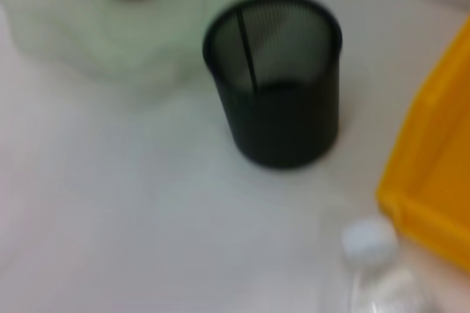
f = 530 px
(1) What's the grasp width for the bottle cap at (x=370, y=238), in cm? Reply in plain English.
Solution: The bottle cap at (x=370, y=238) is roughly 3.6 cm across.
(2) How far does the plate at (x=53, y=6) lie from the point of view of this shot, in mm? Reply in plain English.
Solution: From where the picture was taken, the plate at (x=53, y=6) is about 423 mm away.
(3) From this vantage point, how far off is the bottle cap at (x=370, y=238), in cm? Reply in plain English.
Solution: The estimated depth of the bottle cap at (x=370, y=238) from the camera is 34.1 cm.
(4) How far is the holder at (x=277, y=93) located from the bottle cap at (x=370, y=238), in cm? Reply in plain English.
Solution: In the real scene, the holder at (x=277, y=93) and the bottle cap at (x=370, y=238) are separated by 11.6 cm, point to point.
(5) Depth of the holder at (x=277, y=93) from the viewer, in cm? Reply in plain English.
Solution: The holder at (x=277, y=93) sits 30.0 cm from the camera.
